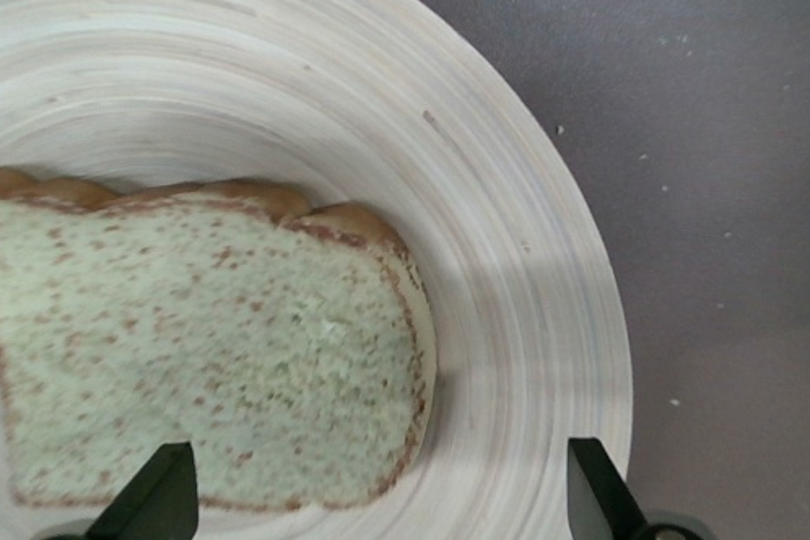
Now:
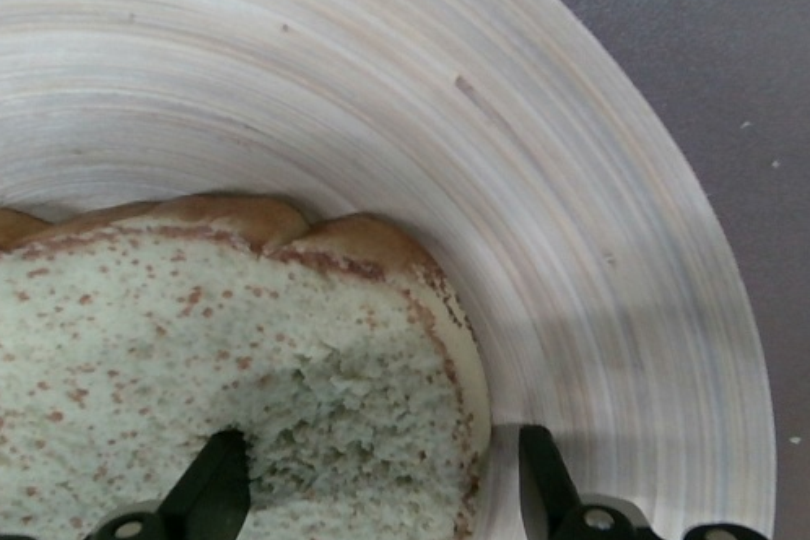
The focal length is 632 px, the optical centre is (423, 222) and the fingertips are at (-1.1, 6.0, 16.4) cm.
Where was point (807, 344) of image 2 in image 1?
[685, 326]
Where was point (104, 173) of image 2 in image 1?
[165, 159]
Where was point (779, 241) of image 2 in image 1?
[666, 246]
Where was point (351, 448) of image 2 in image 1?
[332, 377]
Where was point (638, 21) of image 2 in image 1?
[566, 75]
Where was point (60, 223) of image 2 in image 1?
[130, 194]
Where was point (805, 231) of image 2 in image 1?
[686, 240]
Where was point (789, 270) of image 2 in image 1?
[673, 269]
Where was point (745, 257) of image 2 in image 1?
[639, 255]
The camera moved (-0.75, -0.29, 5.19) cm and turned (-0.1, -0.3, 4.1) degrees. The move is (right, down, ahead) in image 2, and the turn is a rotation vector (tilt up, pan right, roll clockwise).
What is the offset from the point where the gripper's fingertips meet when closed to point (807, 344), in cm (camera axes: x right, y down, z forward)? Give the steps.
Match in image 1: (685, 326)
Lens distortion: small
Without the rotation = (685, 326) rotated by (0.1, 0.3, -4.1) degrees = (696, 306)
Parallax in x = 696 - 807 = -111 px
Pixels from centre = 696 - 423 = 273 px
Depth = (focal length · move right - pixels from centre · move ahead) / parallax = (632 · (-0.75) - 273 · 5.19) / (-111) = (-474 - 1416.87) / (-111) = -1890.87 / (-111) = 17.0 cm
Right of the camera ≈ 10.5 cm
Down from the camera ≈ 3.3 cm
Offset = (right, down, depth) - fingertips = (10.5, 3.3, 17.0) - (-1.1, 6.0, 16.4) = (11.6, -2.7, 0.6) cm
Between the fingers? no
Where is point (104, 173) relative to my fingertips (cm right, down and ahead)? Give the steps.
Match in image 1: (165, 159)
Lens distortion: small
Without the rotation = (165, 159) rotated by (0.1, 0.3, -4.1) degrees = (165, 176)
Parallax in x = 165 - 104 = 61 px
Pixels from centre = 165 - 423 = -258 px
Depth = (focal length · move right - pixels from centre · move ahead) / parallax = (632 · (-0.75) - (-258) · 5.19) / 61 = (-474 - (-1339.02)) / 61 = 865.02 / 61 = 14.2 cm
Right of the camera = (x - centre x) · depth / focal length = (104 - 423) · 14.2 / 632 = -7.2 cm
Down from the camera = (y - centre y) · depth / focal length = (173 - 222) · 14.2 / 632 = -1.1 cm
Offset = (right, down, depth) - fingertips = (-7.2, -1.1, 14.2) - (-1.1, 6.0, 16.4) = (-6.1, -7.1, -2.2) cm
Between the fingers? no
